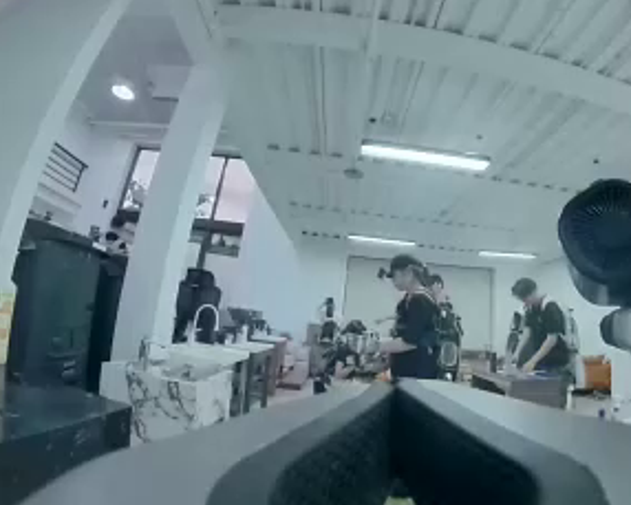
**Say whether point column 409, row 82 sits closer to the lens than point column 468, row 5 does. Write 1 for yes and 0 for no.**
0

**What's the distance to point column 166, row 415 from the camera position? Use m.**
1.27

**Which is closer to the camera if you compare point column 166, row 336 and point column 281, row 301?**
point column 166, row 336

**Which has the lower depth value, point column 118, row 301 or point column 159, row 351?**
point column 159, row 351

